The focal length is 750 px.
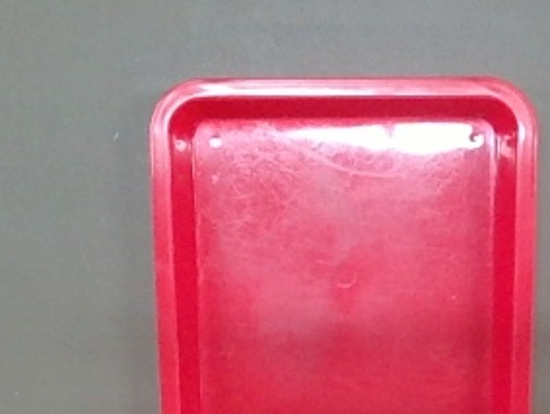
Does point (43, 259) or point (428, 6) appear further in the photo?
point (43, 259)

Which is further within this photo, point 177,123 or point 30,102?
point 30,102

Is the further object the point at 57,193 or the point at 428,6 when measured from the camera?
the point at 57,193

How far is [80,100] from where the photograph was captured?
1.881ft

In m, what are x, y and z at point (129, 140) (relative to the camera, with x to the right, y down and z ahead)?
(-0.104, -0.046, 0.569)

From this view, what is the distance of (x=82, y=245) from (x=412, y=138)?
254mm

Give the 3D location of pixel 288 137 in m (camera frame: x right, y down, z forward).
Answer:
(0.011, -0.049, 0.553)

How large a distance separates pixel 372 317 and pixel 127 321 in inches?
7.19

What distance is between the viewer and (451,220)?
1.766ft

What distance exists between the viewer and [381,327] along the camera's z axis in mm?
546

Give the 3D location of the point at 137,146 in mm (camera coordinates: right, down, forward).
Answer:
(-98, -42, 568)

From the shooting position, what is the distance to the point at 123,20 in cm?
56.8

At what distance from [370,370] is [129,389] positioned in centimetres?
18.3

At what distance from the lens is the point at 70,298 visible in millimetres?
576

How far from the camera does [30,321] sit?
580mm

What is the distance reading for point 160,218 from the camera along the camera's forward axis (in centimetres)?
53.6

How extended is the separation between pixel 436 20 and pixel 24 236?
0.337m

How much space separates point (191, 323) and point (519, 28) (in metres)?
0.315

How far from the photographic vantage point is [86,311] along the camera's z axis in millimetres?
575

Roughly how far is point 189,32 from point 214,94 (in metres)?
0.059

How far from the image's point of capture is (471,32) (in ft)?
1.763
